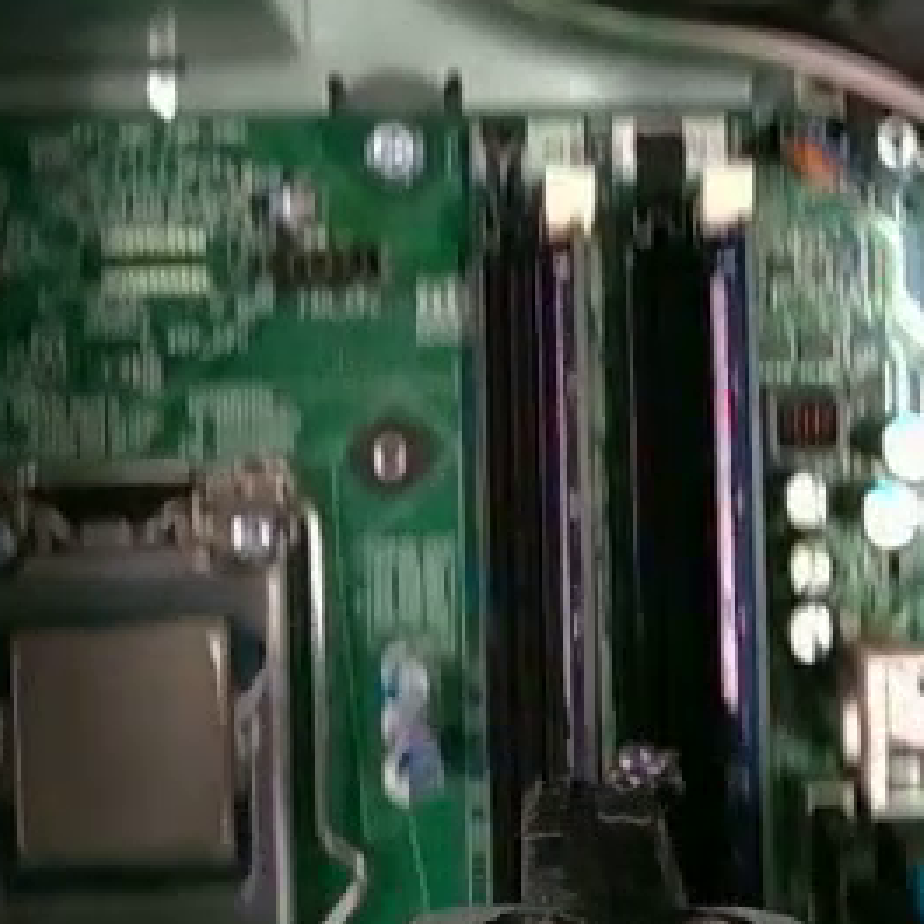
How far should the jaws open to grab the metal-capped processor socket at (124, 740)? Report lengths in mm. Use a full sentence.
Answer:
The real-world width of the metal-capped processor socket at (124, 740) is close to 29 millimetres.
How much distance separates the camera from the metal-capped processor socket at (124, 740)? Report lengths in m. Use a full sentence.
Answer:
In camera coordinates, the metal-capped processor socket at (124, 740) has a depth of 0.190 metres.
